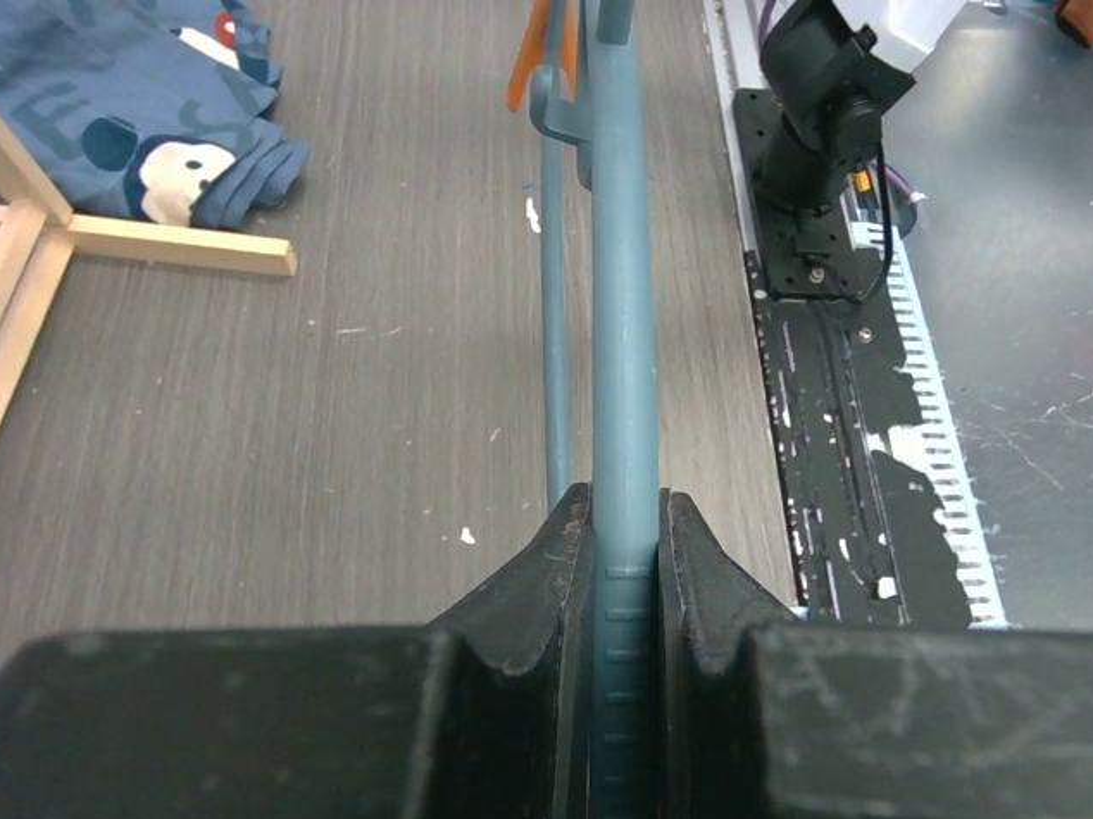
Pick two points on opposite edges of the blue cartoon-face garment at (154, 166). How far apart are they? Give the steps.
True size ≈ 5.4 cm
Endpoints: (141, 220), (162, 136)
Size in the image = √((162 − 141)² + (220 − 136)²) = 87 px
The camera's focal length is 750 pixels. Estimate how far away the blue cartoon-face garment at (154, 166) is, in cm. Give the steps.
Depth = focal length × true size ÷ size in the image = 750 × 5.4 ÷ 87 = 46.6 cm
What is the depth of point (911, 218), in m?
0.583
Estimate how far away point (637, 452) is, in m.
0.121
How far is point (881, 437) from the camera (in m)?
0.497
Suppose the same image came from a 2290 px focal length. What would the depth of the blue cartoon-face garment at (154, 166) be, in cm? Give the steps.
Depth = focal length × true size ÷ size in the image = 2290 × 5.4 ÷ 87 = 142.1 cm
